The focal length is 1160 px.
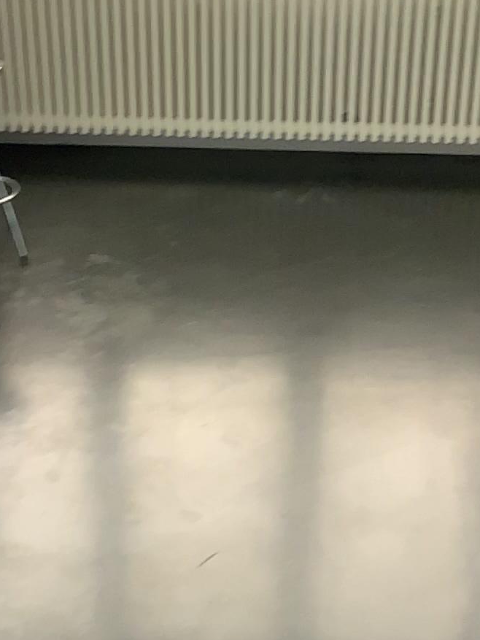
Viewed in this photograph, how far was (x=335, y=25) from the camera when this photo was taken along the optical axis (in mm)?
4214

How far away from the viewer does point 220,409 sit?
2.89 metres

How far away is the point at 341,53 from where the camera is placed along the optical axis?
4.27 metres

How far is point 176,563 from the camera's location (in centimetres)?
237

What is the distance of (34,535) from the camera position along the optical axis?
2.44 metres

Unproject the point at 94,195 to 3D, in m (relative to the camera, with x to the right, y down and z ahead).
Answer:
(-0.52, -0.44, 4.11)

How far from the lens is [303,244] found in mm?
3737

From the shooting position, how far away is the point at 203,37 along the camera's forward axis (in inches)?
168

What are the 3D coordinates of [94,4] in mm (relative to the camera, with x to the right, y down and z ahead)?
(-536, -1162, 4221)

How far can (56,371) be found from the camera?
9.97ft

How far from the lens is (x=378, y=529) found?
97.2 inches
